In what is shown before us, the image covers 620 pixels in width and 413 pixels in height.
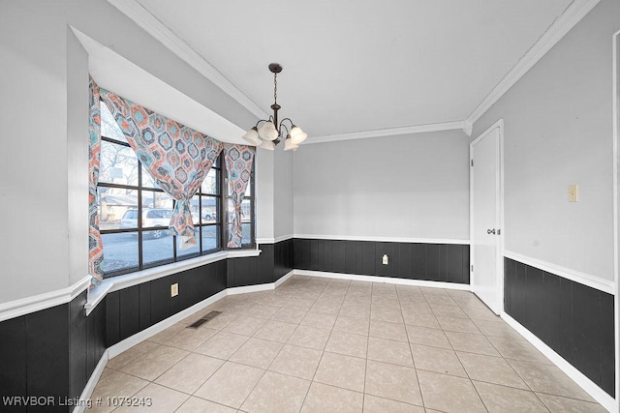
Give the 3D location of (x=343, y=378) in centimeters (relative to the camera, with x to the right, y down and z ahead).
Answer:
(25, 128, 166)

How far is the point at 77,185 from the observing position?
1.38 m

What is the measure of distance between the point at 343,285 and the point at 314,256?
798 mm

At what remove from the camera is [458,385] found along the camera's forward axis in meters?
1.60

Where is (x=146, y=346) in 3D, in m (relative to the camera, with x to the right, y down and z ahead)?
(-1.49, 1.29, 2.04)

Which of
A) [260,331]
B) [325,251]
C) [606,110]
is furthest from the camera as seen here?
[325,251]

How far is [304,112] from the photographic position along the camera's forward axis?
10.5 feet

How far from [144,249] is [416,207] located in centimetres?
380

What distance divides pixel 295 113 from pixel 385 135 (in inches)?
64.1

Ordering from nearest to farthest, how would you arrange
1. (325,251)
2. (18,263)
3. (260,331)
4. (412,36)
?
1. (18,263)
2. (412,36)
3. (260,331)
4. (325,251)

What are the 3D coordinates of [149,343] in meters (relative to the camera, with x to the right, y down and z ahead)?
(-1.50, 1.29, 2.08)

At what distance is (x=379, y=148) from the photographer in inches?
154

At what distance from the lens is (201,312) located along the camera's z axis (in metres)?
2.71

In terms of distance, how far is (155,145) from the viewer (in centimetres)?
229

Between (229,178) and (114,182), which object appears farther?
(229,178)

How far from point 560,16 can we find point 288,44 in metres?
2.02

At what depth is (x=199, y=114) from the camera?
2.38 m

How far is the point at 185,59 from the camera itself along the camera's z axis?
1994 mm

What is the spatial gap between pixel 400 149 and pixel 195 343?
3.85m

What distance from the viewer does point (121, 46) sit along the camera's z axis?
153cm

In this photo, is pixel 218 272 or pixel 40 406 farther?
pixel 218 272

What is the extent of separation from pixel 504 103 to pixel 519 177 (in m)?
0.91

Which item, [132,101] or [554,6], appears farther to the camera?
[132,101]
